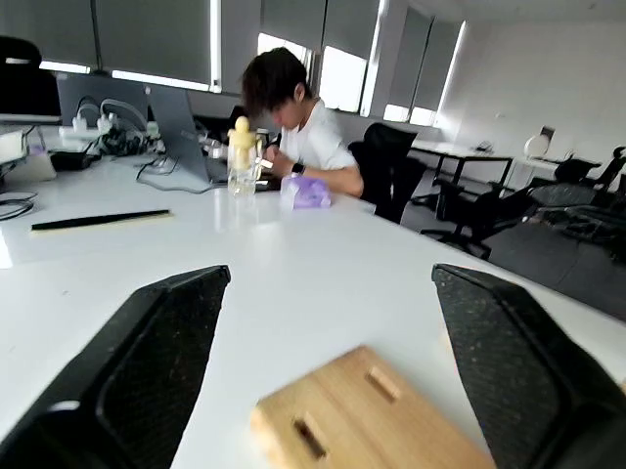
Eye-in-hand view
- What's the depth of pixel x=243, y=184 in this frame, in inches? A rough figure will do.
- Roughly 34 inches
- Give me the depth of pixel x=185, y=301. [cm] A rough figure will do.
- Roughly 7 centimetres
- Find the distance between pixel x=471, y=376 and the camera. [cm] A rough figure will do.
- Roughly 7 centimetres
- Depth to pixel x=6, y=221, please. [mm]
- Roughly 569 millimetres
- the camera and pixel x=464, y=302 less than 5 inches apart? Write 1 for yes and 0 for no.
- 1
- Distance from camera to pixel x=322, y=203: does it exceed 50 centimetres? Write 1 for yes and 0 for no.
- 1
